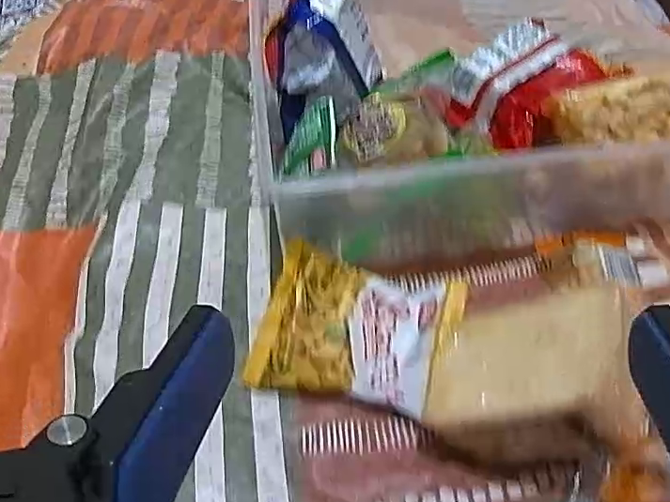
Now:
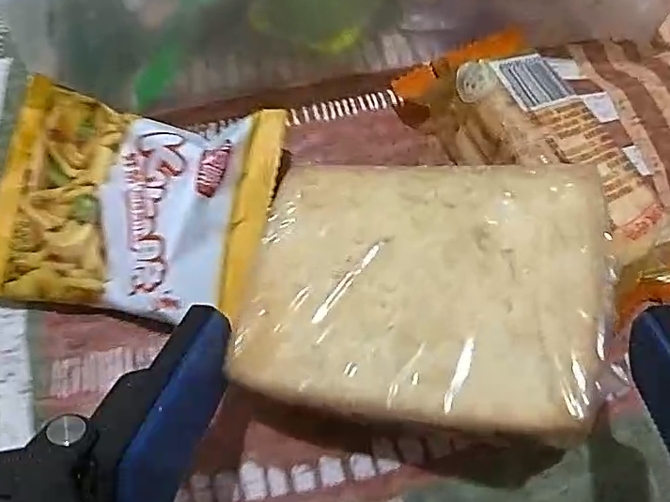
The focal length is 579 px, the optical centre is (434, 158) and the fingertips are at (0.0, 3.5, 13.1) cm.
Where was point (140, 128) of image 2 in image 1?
[371, 282]
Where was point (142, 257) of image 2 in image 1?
[379, 366]
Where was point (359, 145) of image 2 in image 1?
[502, 296]
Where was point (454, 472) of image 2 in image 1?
[570, 495]
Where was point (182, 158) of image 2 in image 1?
[406, 307]
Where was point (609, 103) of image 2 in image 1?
[663, 271]
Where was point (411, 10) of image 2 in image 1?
[531, 202]
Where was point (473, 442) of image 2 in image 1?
[580, 480]
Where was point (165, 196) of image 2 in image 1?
[395, 330]
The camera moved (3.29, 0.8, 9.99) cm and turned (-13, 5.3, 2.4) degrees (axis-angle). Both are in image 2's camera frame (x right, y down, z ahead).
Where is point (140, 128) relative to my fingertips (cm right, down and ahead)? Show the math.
In image 1: (371, 282)
Lens distortion: too large to triangulate
Estimated depth ≈ 14.8 cm
Right of the camera ≈ -8.3 cm
Down from the camera ≈ -0.8 cm
Offset = (right, down, depth) − fingertips = (-8.3, -0.8, 14.8) − (0.0, 3.5, 13.1) = (-8.3, -4.3, 1.7) cm
If I closed now, would that point be between the fingertips? no
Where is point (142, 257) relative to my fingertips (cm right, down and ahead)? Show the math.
In image 1: (379, 366)
Lens distortion: too large to triangulate
Estimated depth ≈ 13.3 cm
Right of the camera ≈ -7.5 cm
Down from the camera ≈ 2.5 cm
Offset = (right, down, depth) − fingertips = (-7.5, 2.5, 13.3) − (0.0, 3.5, 13.1) = (-7.5, -1.0, 0.2) cm
If I closed now, would that point be between the fingertips? no
